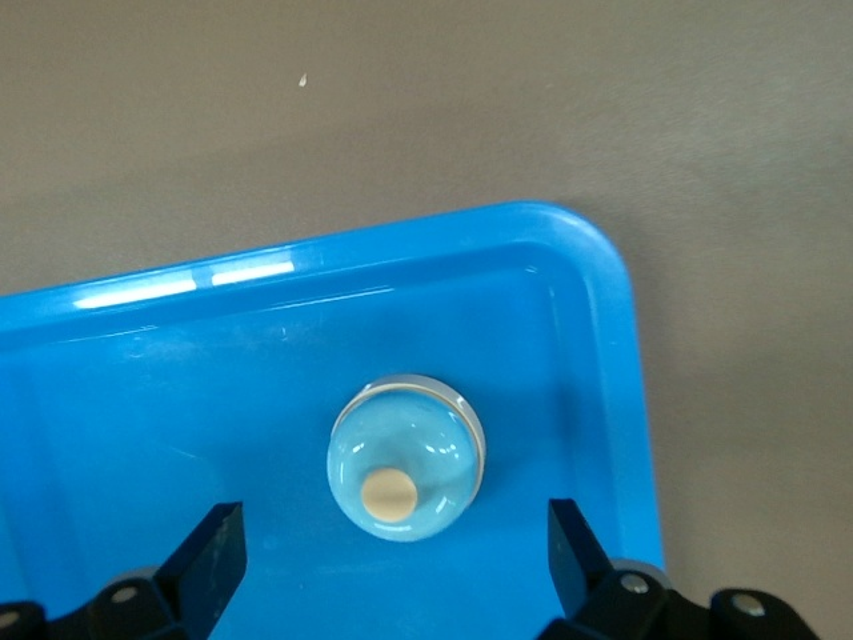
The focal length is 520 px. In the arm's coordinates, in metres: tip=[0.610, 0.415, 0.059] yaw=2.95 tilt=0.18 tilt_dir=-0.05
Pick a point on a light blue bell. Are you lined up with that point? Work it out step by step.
Light blue bell: at (404, 459)
Where the gripper would land: (406, 487)
Offset right in the image ~ -0.002 m
Offset up in the image ~ 0.008 m
Image right, in the arm's axes = (cos(yaw), sin(yaw)) = (cos(2.95), sin(2.95)) = (-0.982, 0.190)
Image up, in the arm's axes = (-sin(yaw), cos(yaw)) = (-0.190, -0.982)
Move = offset right * image right + offset up * image up = -0.002 * (-0.982, 0.190) + 0.008 * (-0.190, -0.982) = (0.000, -0.008) m
Goal = tip + move = (0.610, 0.415) + (0.000, -0.008) = (0.610, 0.407) m
Distance to move = sqrt(0.000**2 + (-0.008)**2) = 0.008 m
Lined up (within 0.02 m)? 0.008 < 0.02, so yes
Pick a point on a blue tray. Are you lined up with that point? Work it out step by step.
Blue tray: at (600, 334)
Where the gripper would land: (406, 487)
Offset right in the image ~ 0.065 m
Offset up in the image ~ 0.052 m
Image right, in the arm's axes = (cos(yaw), sin(yaw)) = (cos(2.95), sin(2.95)) = (-0.982, 0.190)
Image up, in the arm's axes = (-sin(yaw), cos(yaw)) = (-0.190, -0.982)
Move = offset right * image right + offset up * image up = 0.065 * (-0.982, 0.190) + 0.052 * (-0.190, -0.982) = (-0.074, -0.039) m
Goal = tip + move = (0.610, 0.415) + (-0.074, -0.039) = (0.536, 0.376) m
Distance to move = sqrt((-0.074)**2 + (-0.039)**2) = 0.084 m
Lined up (within 0.02 m)? 0.084 >= 0.02, so no
